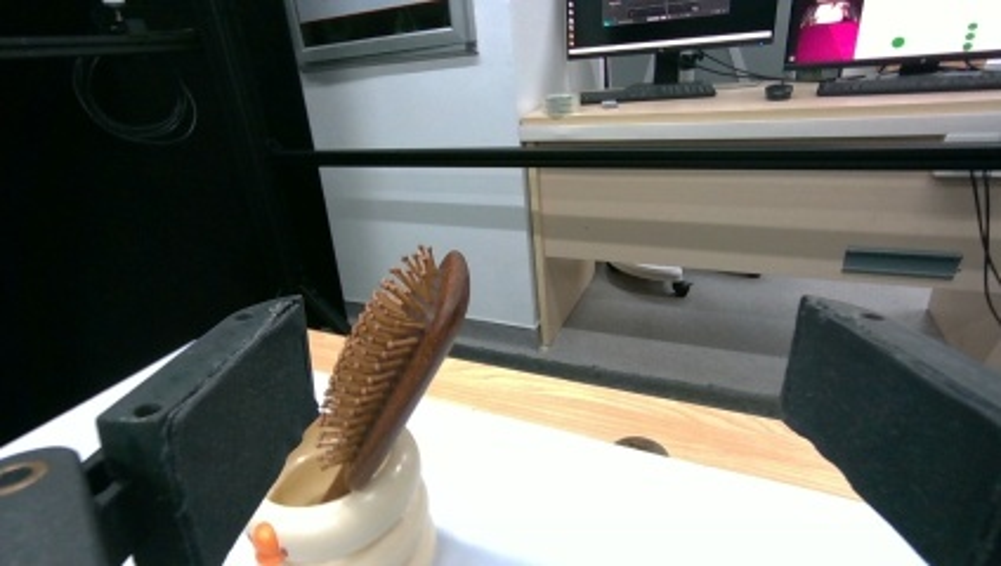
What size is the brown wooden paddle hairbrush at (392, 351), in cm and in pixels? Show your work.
True size ≈ 12.2 cm
Edges: (326, 464), (451, 253)
Size in the image = √((451 - 326)² + (464 - 253)²) = 245 px
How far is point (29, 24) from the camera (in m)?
1.08
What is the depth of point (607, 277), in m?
2.12
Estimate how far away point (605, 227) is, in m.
1.45
